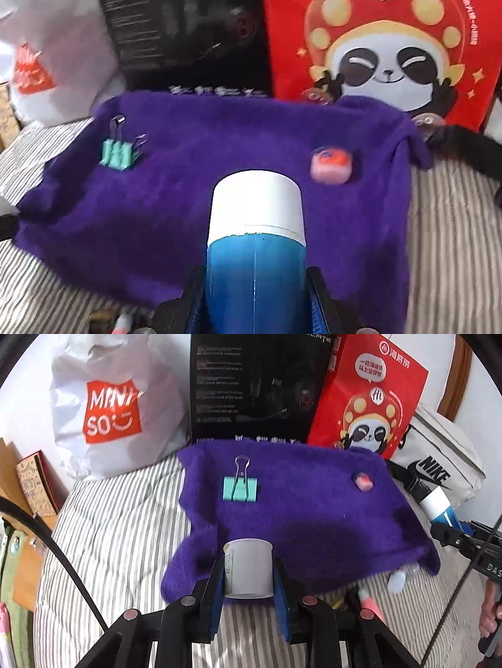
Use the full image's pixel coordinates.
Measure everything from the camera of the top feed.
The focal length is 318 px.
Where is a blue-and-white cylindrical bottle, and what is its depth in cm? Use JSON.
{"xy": [255, 252], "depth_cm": 9.7}
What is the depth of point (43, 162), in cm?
36.0
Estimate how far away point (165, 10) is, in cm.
29.6
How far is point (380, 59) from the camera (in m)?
0.25
